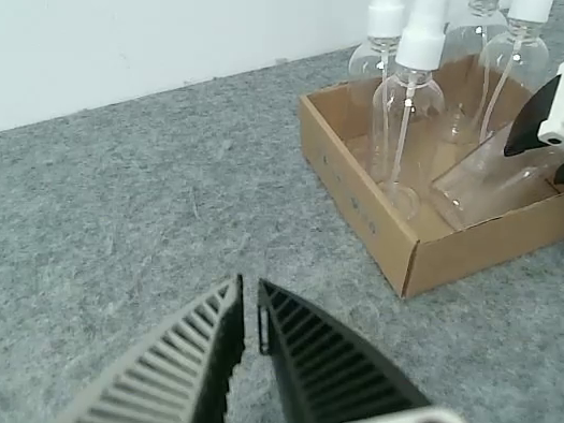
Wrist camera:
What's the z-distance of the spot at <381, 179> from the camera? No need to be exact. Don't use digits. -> thirty-four centimetres
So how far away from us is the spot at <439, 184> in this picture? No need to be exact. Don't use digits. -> thirty-four centimetres
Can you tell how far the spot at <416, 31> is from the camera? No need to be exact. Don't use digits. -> twenty-seven centimetres
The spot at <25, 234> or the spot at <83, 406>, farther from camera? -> the spot at <25, 234>
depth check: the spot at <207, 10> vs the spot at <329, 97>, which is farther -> the spot at <207, 10>
